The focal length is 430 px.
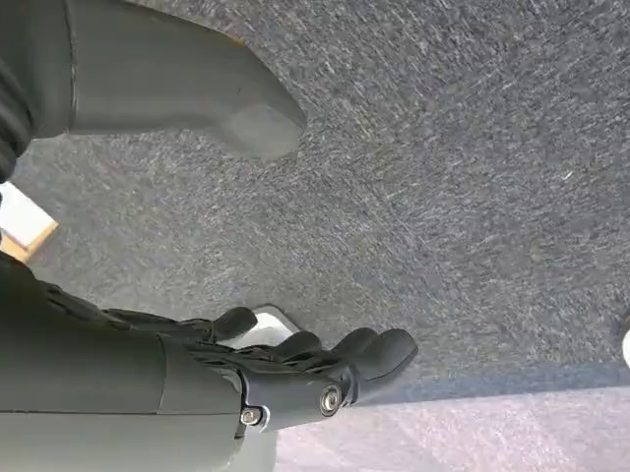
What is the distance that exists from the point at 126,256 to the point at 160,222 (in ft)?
0.776

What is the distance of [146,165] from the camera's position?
901mm

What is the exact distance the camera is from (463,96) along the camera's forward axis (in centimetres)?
59.4

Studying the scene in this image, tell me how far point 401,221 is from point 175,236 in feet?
1.833

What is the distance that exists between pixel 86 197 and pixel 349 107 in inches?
29.67

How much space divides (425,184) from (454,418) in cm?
71.0

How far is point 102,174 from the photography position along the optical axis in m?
0.968

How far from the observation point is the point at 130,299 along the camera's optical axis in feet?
4.365

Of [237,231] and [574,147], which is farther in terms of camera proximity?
[237,231]

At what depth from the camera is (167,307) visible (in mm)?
1285

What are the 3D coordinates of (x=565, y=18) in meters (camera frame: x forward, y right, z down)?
(0.501, 0.289, -0.252)

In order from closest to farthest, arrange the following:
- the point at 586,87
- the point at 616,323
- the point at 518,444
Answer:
the point at 586,87, the point at 616,323, the point at 518,444

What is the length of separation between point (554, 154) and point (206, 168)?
60.3 centimetres

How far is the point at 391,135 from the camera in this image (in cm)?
66.6

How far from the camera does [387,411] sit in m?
1.198

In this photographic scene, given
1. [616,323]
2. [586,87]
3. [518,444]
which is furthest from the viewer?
[518,444]

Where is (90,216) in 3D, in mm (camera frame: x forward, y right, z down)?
(1106, -599, -51)

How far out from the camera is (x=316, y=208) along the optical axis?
81.8 centimetres

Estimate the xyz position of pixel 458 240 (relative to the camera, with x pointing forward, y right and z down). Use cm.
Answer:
(75.2, 24.9, 0.8)

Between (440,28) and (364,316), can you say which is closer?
(440,28)

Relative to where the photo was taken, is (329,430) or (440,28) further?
(329,430)

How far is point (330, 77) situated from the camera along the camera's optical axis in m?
0.639

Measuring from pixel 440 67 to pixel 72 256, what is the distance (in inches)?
46.83
